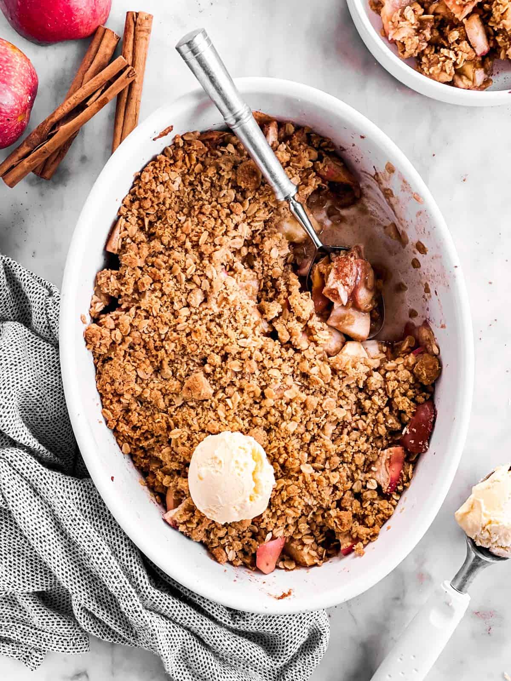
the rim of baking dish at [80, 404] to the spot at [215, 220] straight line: 12.5 cm
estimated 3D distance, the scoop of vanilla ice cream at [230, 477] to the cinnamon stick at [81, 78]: 25.9 cm
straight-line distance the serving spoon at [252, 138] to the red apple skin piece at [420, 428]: 18.5 cm
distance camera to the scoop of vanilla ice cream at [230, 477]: 52.8 cm
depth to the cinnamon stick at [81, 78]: 60.5 cm
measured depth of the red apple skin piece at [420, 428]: 56.2 cm
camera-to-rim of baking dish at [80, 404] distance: 53.5 cm
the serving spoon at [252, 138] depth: 53.8 cm
